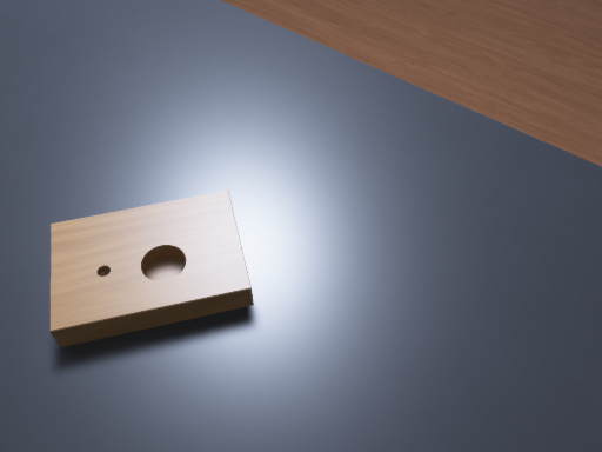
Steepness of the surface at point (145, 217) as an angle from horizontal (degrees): 0
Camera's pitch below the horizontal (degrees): 51
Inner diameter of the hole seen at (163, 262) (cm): 3
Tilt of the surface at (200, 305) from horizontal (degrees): 89
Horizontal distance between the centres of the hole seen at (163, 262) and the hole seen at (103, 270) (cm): 4
